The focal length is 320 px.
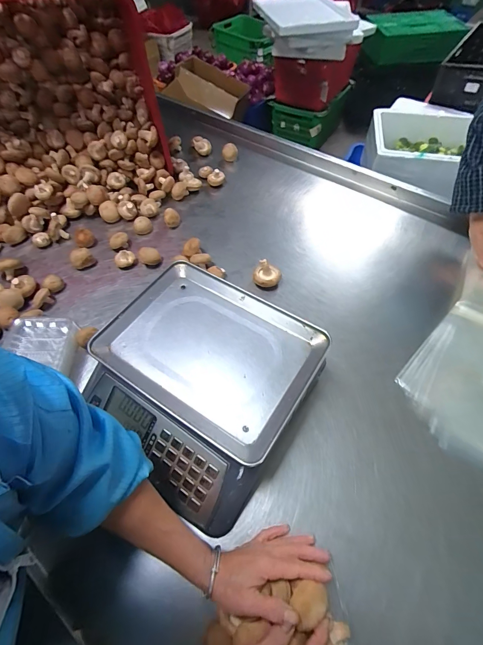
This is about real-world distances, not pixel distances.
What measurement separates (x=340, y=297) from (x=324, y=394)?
0.228 m

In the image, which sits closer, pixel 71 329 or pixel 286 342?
pixel 286 342

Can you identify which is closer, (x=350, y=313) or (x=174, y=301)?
(x=174, y=301)

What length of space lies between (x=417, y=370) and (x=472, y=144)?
1.574ft

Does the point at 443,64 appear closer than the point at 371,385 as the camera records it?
No

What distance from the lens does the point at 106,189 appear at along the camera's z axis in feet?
2.724

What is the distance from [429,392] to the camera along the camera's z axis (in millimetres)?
567

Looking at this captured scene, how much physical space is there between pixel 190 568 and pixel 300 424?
0.264m

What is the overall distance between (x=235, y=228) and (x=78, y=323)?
0.437m

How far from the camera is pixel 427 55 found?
76.83 inches

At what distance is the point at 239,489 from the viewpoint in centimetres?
48.9

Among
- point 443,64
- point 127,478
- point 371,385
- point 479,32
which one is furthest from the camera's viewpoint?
point 479,32

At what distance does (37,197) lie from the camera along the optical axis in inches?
30.65

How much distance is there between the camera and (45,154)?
79.4 centimetres

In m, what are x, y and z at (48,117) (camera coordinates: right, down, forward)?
(-0.491, -0.522, 0.803)

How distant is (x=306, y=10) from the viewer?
1.749 m

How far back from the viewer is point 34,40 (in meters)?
0.710

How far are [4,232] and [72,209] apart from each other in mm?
163

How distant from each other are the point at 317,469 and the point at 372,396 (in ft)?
0.552

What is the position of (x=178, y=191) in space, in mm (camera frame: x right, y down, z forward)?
(-171, -358, 861)

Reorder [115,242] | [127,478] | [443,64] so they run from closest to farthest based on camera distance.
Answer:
[127,478] → [115,242] → [443,64]

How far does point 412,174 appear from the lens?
1.326 meters

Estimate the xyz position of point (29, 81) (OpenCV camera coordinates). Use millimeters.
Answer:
(-503, -570, 747)
